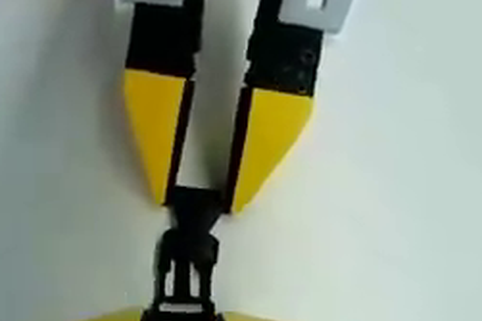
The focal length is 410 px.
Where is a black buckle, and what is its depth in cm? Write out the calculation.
Position in the image: (189, 248)
Edge pixels: (155, 262), (213, 266)
Size in pixels = √((213 - 155)² + (266 - 262)²) = 58 px
True size ≈ 2.0 cm
Distance = focal length × true size / size in pixels = 410 × 2.0 / 58 = 14.1 cm
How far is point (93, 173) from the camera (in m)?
0.163
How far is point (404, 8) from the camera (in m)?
0.245
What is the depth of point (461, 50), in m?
0.221
